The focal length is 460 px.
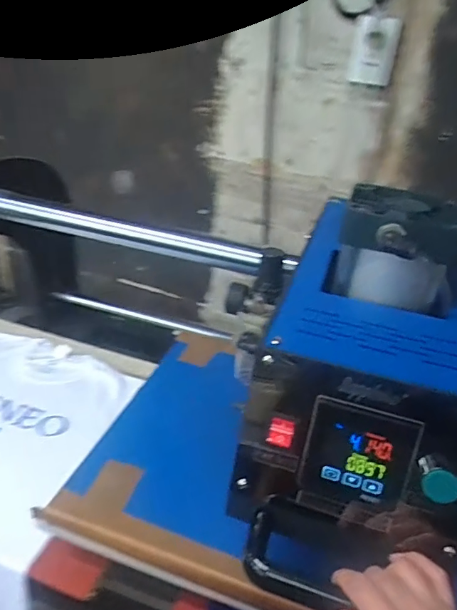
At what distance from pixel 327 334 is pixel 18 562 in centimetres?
50.4

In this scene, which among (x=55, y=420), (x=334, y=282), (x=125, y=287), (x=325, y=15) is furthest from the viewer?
(x=125, y=287)

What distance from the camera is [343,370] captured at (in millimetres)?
353

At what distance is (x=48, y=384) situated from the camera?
0.872 meters

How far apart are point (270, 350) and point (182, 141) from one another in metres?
0.992

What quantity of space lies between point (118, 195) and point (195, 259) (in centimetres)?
72.7

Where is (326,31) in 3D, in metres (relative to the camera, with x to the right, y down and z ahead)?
(0.206, -0.576, 0.977)

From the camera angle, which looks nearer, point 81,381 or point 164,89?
point 81,381

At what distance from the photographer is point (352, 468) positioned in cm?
36.1

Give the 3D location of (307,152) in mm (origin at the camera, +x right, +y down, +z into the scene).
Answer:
(189, -362, 1104)

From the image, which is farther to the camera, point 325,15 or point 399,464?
point 325,15

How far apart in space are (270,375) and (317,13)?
907 millimetres

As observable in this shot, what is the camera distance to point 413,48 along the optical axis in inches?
37.51

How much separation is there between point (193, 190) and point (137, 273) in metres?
0.362

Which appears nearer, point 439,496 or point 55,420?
point 439,496

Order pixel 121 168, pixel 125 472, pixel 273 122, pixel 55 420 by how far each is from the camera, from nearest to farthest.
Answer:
pixel 125 472 → pixel 55 420 → pixel 273 122 → pixel 121 168

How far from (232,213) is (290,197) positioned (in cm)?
17.6

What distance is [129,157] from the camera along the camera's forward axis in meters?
1.298

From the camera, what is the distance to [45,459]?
74.1cm

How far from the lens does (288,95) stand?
41.77 inches

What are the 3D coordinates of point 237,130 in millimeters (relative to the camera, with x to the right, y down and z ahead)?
(22, -435, 1157)

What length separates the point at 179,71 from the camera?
1.128m

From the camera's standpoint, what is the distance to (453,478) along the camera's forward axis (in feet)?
1.091
